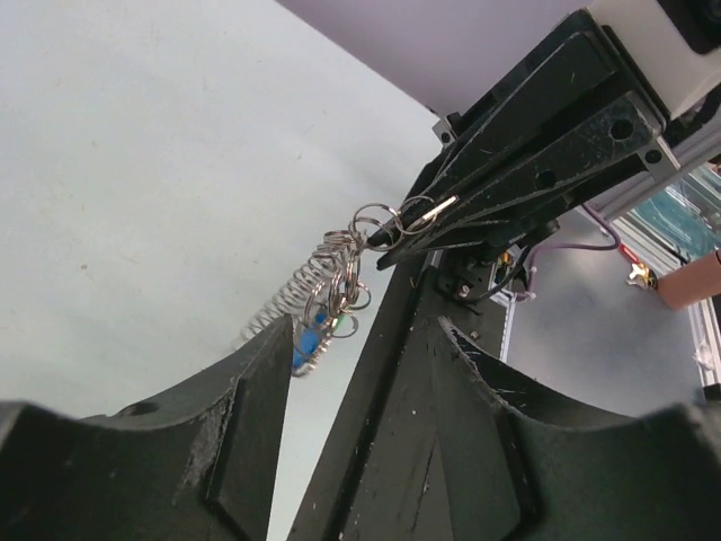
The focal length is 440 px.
Does pixel (340, 294) lie beyond 0.28 m of the camera? (yes/no) no
In the actual world, pixel (384, 407) is how far from pixel (651, 171), in meters? Number only. 0.305
I want to know how far pixel (300, 194) is from the camera. Answer in meters. Number only. 0.502
Determine whether pixel (6, 264) or pixel (651, 171) is closer to the camera. pixel (651, 171)
How far is pixel (320, 73) from where the picture was taken, in meters? Number only. 0.633
